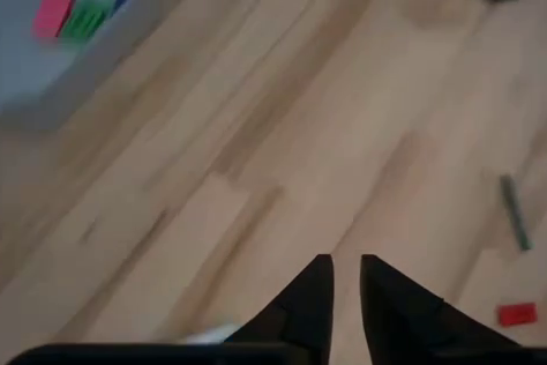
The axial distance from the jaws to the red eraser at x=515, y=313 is 24.2 centimeters.
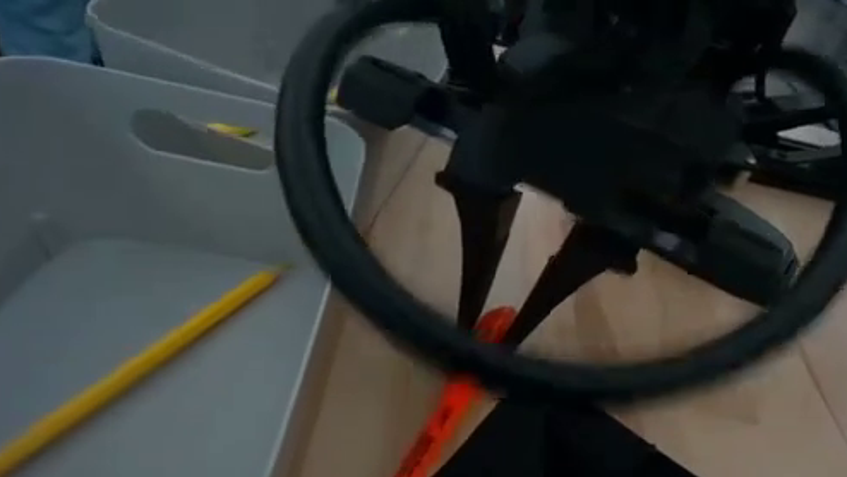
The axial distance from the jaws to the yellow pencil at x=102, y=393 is 7.4 centimeters.
